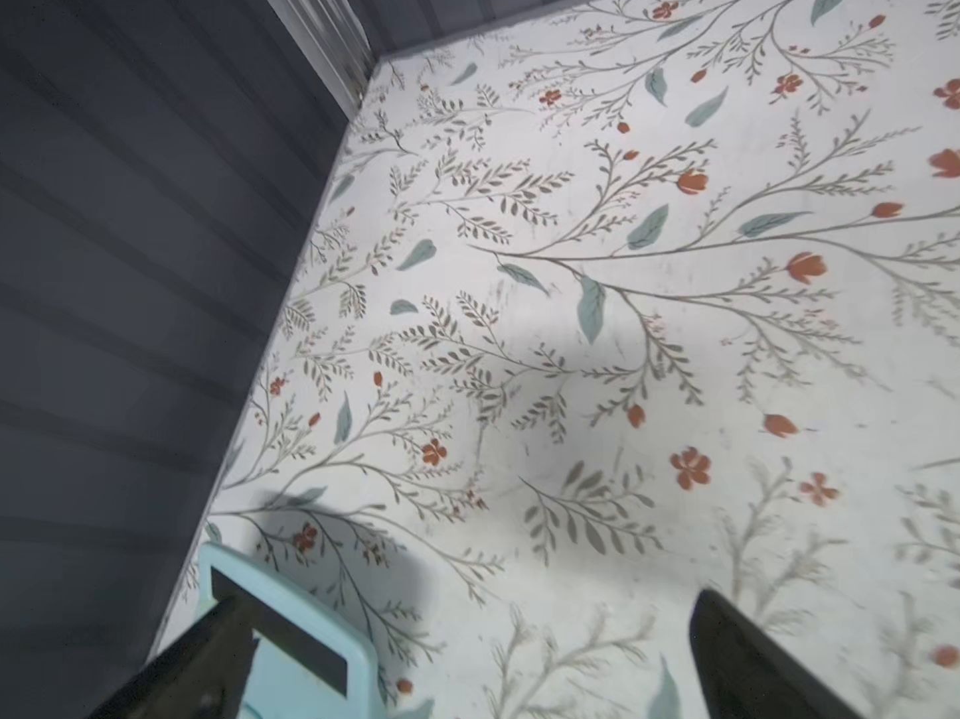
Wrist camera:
How far left or right of the fingertips is the calculator (millimeters)? Roughly is fine. Reply in plain English.
With respect to the gripper tips, the lateral displacement of the calculator is 68 millimetres left.
I need the approach-axis distance from the fingertips to the calculator. [millimeters] Roughly is fine. Reply in plain English.
The calculator lies ahead of the gripper tips, along the gripper axis, by 46 millimetres.
How much higher or lower than the tool line is the calculator, as seen by the wrist camera (millimeters)? Roughly is fine. Reply in plain English.
To line the gripper up with the calculator in its own frame, it must move 127 millimetres down.
